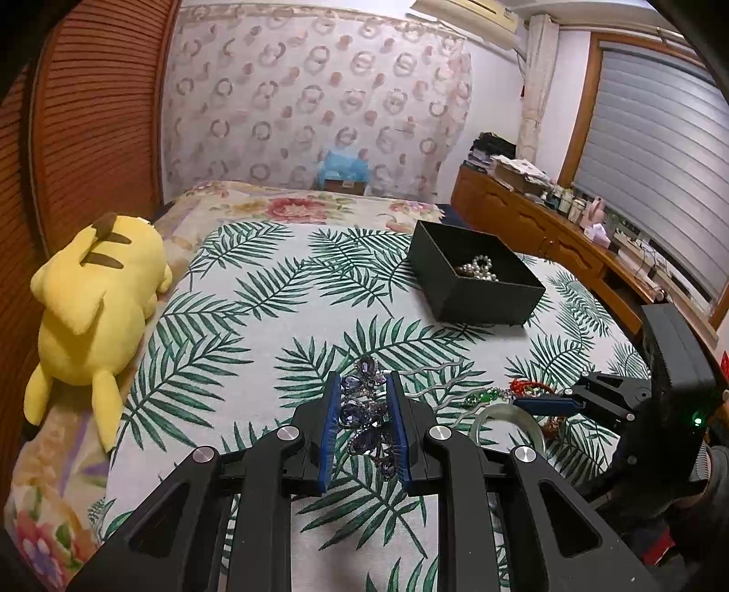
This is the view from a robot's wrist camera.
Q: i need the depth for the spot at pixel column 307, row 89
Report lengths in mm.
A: 1484
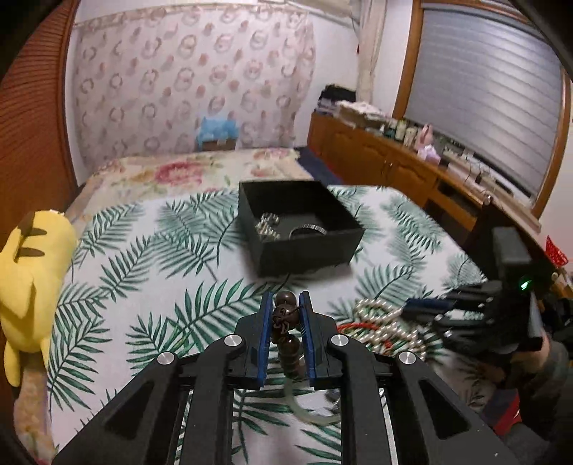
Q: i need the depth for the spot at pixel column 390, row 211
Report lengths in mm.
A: 415
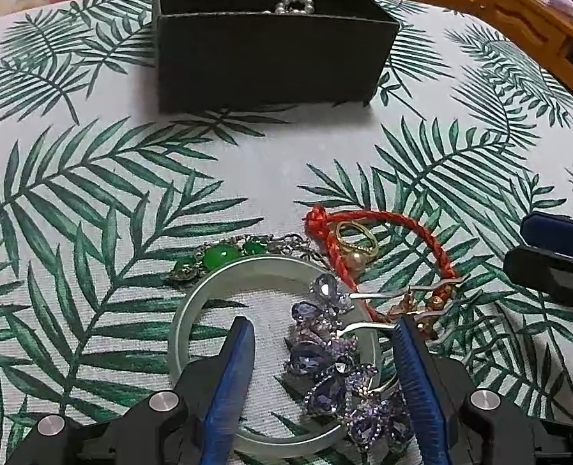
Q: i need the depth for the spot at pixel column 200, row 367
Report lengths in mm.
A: 95
